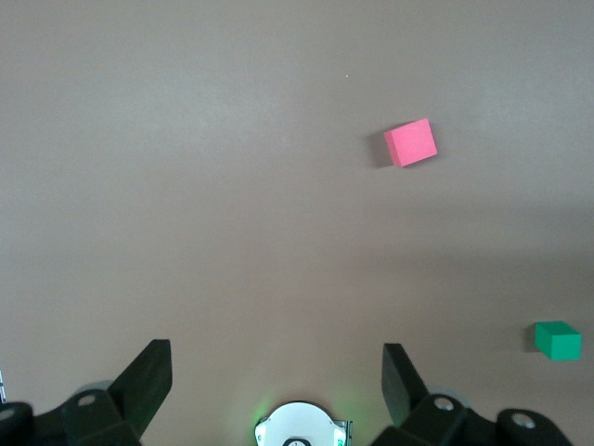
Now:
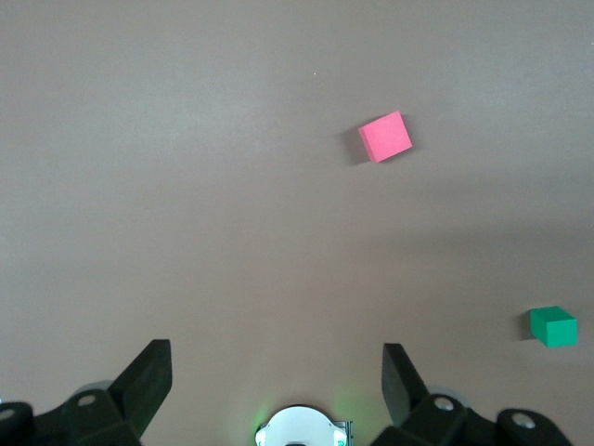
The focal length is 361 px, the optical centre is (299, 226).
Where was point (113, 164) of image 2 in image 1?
[139, 148]
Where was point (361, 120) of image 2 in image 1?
[389, 124]
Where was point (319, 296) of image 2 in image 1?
[331, 295]
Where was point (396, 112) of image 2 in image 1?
[425, 119]
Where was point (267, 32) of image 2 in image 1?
[304, 31]
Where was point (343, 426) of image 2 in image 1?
[343, 425]
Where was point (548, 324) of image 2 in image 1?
[554, 338]
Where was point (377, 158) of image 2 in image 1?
[401, 163]
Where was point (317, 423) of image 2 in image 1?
[318, 420]
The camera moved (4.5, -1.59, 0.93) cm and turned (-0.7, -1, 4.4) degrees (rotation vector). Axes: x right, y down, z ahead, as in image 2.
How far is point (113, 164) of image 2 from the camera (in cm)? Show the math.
Match in image 1: (139, 148)
Lens distortion: small
Without the rotation = (139, 148) rotated by (0.7, 1, -4.4) degrees = (140, 156)
Shift in x = 140 − 113 = 27 px
Pixels from centre = 140 − 299 = -159 px
Depth = (focal length × move right − pixels from centre × move ahead) ÷ shift = (361 × 4.5 − (-159) × 0.93) ÷ 27 = (1624.5 − (-147.87)) ÷ 27 = 1772.37 ÷ 27 = 65.6 cm
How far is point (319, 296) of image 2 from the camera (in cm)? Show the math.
Match in image 1: (331, 295)
Lens distortion: small
Without the rotation = (331, 295) rotated by (0.7, 1, -4.4) degrees = (342, 288)
Shift in x = 342 − 319 = 23 px
Pixels from centre = 342 − 299 = 43 px
Depth = (focal length × move right − pixels from centre × move ahead) ÷ shift = (361 × 4.5 − 43 × 0.93) ÷ 23 = (1624.5 − 39.99) ÷ 23 = 1584.51 ÷ 23 = 68.9 cm
